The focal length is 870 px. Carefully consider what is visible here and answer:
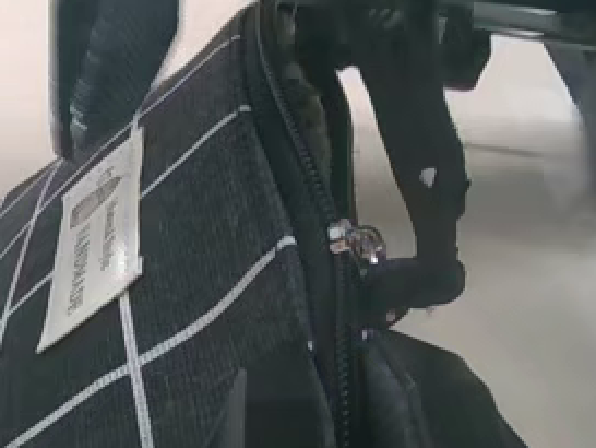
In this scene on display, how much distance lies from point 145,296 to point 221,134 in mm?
31

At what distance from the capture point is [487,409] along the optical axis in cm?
7.6

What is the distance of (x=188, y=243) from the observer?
14.4 centimetres

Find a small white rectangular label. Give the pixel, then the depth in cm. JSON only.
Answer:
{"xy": [94, 239], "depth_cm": 17.4}

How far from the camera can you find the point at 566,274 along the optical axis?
297 millimetres

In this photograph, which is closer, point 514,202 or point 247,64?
point 247,64

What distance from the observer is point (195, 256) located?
5.51 inches

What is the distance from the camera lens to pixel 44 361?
0.521ft

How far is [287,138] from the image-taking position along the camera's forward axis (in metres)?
0.141

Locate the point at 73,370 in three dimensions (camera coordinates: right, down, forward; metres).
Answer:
(-0.040, 0.026, 0.149)

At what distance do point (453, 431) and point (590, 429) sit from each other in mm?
180

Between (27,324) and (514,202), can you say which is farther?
(514,202)

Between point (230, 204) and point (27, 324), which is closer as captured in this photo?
point (230, 204)

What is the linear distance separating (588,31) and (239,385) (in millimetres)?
110

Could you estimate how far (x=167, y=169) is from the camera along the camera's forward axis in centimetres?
16.4

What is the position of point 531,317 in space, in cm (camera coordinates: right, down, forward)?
(7.4, 3.0, 27.5)

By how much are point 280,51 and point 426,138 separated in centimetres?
2.9

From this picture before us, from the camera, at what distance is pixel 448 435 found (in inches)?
2.76
